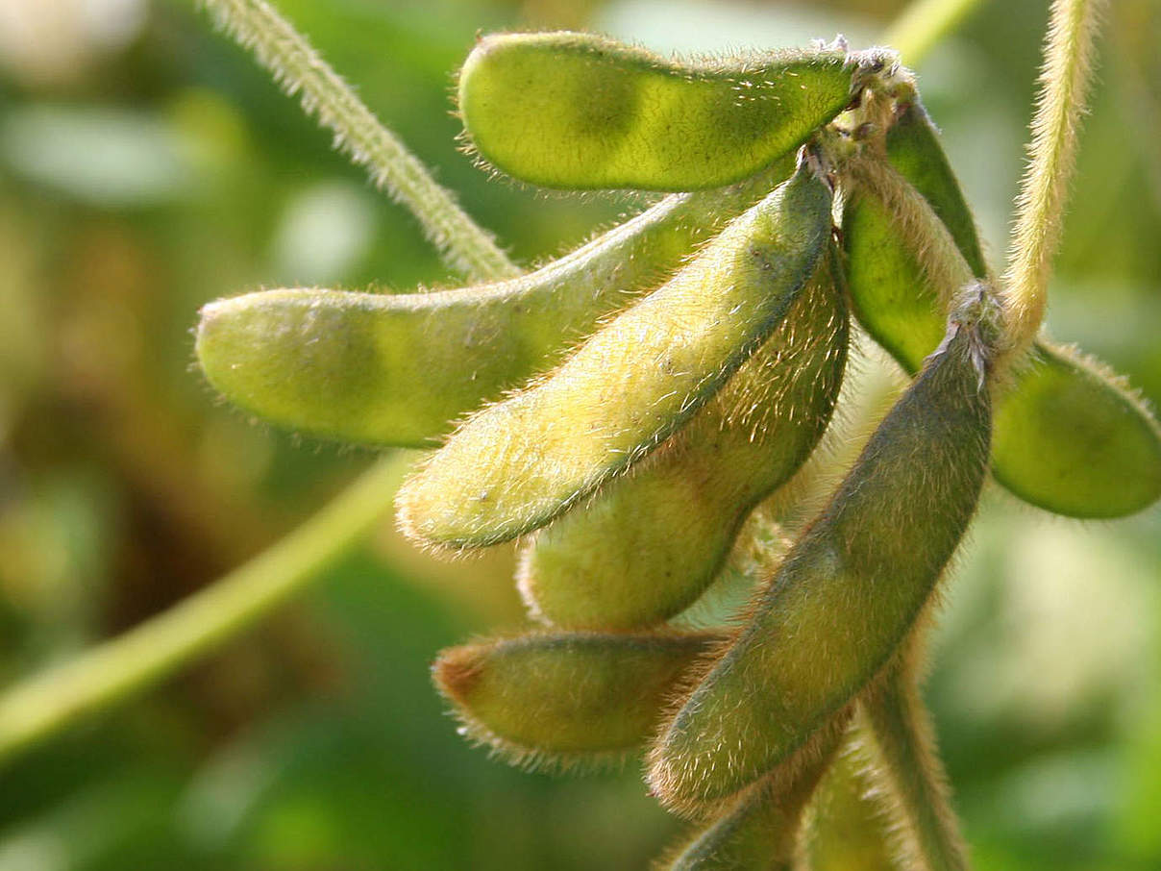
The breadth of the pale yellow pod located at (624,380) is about 9 millimetres.
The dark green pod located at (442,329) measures 10 millimetres across.
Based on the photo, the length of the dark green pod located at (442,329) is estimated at 50 millimetres.
